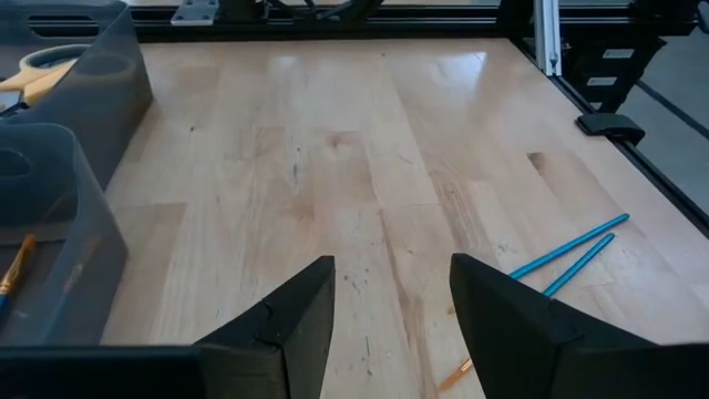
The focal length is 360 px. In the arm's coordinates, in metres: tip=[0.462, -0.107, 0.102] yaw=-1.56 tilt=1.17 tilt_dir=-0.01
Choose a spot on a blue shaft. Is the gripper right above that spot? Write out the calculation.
Blue shaft: pixel (609, 225)
Spot straight below the gripper: (368, 390)
Error right in the image: about 0.177 m
Error up in the image: about 0.111 m
Image right, in the arm's axes = (cos(yaw), sin(yaw)) = (cos(-1.56), sin(-1.56)) = (0.011, -1.000)
Image up, in the arm's axes = (-sin(yaw), cos(yaw)) = (1.000, 0.011)
Move = error right * image right + error up * image up = 0.177 * (0.011, -1.000) + 0.111 * (1.000, 0.011) = (0.113, -0.176) m
Goal = tip + move = (0.462, -0.107) + (0.113, -0.176) = (0.575, -0.283) m
Length of the move = sqrt(0.113^2 + (-0.176)^2) = 0.209 m
Lined up (within 0.02 m)? 0.209 >= 0.02, so no
